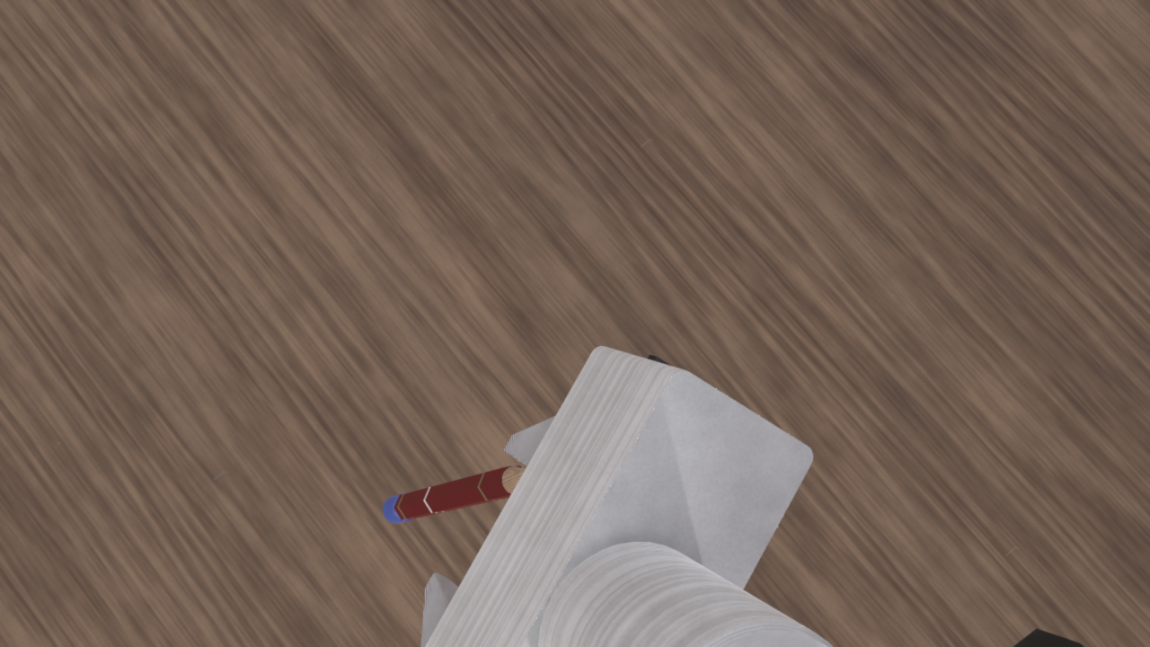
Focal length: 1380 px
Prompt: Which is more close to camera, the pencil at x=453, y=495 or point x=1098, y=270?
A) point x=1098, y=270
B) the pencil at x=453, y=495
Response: B

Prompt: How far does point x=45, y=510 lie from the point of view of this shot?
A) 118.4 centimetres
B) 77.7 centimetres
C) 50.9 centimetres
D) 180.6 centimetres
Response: B

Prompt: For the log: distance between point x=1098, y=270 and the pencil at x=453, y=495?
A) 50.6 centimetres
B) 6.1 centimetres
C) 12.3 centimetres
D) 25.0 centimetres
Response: A

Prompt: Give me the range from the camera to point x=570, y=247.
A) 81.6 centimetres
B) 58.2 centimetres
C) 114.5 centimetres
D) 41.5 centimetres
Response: A

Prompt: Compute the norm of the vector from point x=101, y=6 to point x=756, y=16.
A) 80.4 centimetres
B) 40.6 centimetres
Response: B

